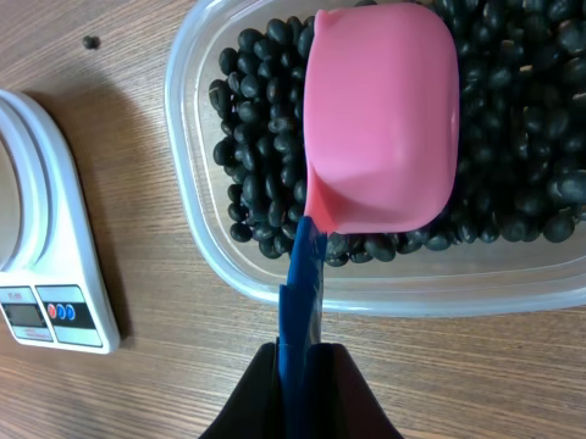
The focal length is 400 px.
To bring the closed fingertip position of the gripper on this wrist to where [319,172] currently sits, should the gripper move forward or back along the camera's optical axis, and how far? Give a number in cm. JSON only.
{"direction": "forward", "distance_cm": 2.9}

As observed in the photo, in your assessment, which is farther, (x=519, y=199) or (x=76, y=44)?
(x=76, y=44)

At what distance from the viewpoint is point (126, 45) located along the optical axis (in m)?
0.261

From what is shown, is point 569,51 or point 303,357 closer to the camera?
point 303,357

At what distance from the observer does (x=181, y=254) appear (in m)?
0.274

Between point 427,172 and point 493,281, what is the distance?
37 millimetres

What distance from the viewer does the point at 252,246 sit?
0.162 m

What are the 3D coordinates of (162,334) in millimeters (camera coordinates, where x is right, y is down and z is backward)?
(-98, 87, -301)

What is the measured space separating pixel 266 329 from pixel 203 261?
6.2 cm

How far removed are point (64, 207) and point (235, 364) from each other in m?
0.169

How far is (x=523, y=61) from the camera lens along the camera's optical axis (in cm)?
12.4

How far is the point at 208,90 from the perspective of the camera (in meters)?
0.158

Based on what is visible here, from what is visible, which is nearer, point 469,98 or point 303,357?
point 303,357

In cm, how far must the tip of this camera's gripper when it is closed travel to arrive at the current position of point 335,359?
1.6

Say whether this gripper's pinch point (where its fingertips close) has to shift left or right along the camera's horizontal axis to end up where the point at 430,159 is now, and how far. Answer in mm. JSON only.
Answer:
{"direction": "right", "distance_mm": 38}

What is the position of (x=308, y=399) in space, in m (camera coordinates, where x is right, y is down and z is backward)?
(0.003, 0.034, -0.075)

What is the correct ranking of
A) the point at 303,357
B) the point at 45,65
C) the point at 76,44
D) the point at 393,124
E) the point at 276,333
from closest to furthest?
the point at 303,357 < the point at 393,124 < the point at 276,333 < the point at 76,44 < the point at 45,65

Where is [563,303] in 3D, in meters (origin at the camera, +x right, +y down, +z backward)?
(0.070, 0.022, -0.099)

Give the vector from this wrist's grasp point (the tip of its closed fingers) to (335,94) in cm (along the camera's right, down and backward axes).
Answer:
(1.0, -7.2, -2.4)

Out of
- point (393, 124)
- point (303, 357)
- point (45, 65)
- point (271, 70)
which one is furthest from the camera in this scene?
point (45, 65)

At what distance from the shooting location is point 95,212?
0.313 meters

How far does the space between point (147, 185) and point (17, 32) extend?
0.580 feet

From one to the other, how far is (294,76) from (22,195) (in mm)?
238

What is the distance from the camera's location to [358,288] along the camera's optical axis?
0.136 metres

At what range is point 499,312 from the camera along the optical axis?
110mm

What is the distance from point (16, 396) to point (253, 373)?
0.516 meters

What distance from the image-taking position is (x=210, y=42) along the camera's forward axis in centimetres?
14.7
